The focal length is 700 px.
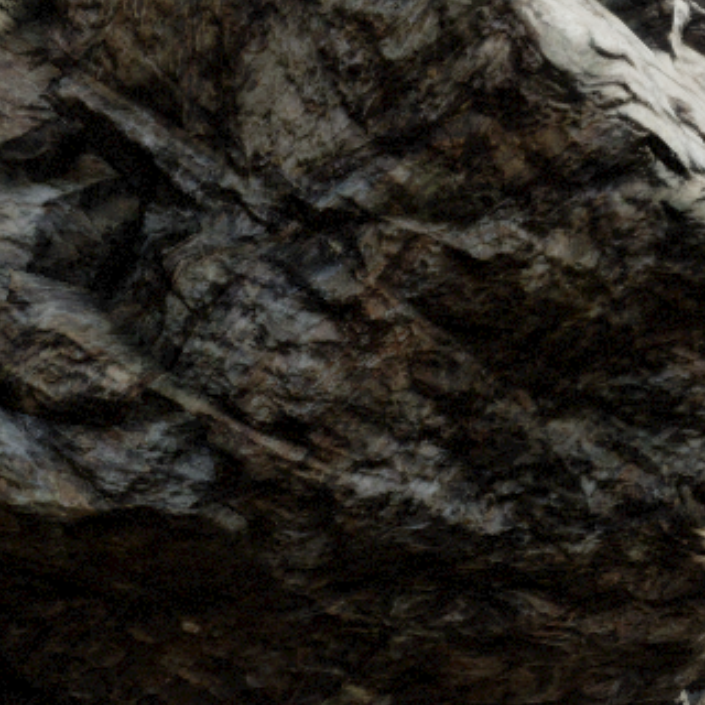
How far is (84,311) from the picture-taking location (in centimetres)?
243

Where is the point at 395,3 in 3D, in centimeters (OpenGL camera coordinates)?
(12, 111, -243)

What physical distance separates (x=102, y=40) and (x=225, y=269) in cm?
104

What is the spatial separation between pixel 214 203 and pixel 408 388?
987 millimetres

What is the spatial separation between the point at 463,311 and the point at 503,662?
1.62 metres

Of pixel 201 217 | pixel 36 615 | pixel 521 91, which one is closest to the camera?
pixel 521 91

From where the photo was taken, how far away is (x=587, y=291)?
2418 millimetres

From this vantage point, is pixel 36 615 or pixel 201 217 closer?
pixel 201 217

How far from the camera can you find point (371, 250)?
2.41 meters

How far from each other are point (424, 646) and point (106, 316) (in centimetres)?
187

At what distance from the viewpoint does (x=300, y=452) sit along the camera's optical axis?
234cm

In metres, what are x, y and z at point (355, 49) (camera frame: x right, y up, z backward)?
(0.00, 0.98, -2.47)

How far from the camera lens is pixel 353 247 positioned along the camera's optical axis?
2455 millimetres

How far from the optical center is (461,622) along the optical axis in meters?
2.87

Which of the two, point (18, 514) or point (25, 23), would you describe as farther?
point (25, 23)

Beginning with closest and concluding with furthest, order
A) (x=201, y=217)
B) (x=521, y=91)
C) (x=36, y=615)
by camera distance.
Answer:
(x=521, y=91), (x=201, y=217), (x=36, y=615)

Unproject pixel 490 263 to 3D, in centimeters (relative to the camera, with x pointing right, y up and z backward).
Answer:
(42, 26, -229)

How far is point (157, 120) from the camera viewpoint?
8.96ft

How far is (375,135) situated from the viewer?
2.52 metres

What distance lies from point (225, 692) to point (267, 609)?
57 centimetres

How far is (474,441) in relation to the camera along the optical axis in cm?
256

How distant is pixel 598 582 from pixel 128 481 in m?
1.88

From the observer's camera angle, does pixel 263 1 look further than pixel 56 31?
No
